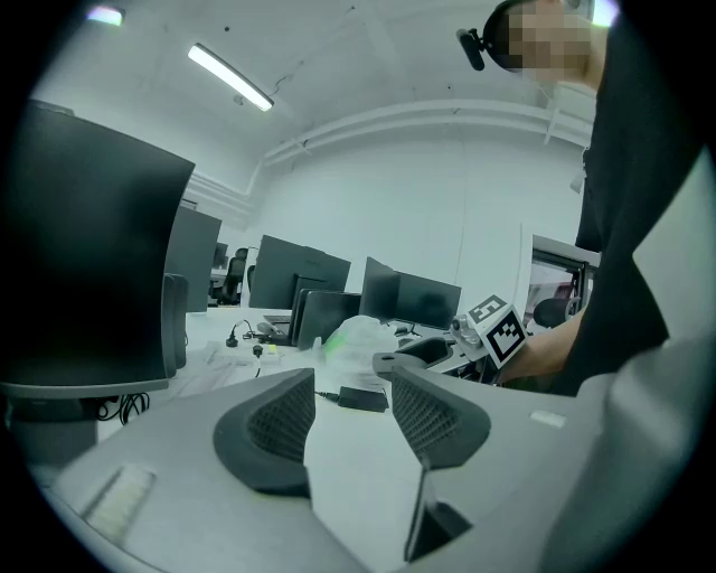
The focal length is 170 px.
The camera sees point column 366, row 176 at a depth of 1.8 metres.
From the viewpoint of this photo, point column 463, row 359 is 0.2 metres away.
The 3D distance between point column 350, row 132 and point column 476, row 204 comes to 1.7 metres.
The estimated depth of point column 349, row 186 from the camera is 1.9 metres.
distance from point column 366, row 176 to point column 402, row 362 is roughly 2.2 metres
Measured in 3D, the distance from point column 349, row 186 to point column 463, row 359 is 2.2 metres.
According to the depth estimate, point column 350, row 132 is 1.7 metres from the camera.
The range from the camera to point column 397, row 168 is 1.7 metres.
